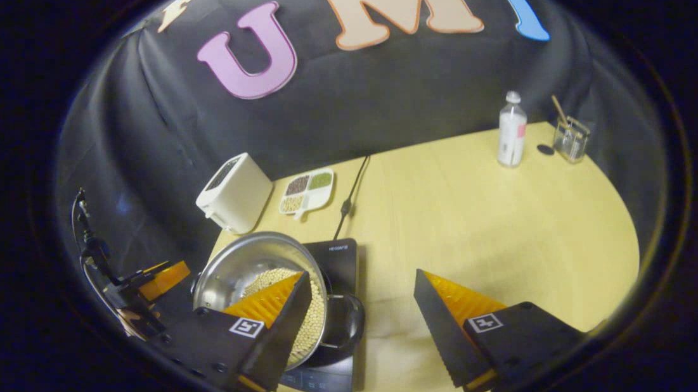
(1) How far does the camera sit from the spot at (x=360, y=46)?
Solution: Roughly 13.4 inches.
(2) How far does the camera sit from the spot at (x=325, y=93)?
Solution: Roughly 17.4 inches.
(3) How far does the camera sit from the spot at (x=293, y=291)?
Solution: Roughly 4.4 inches.
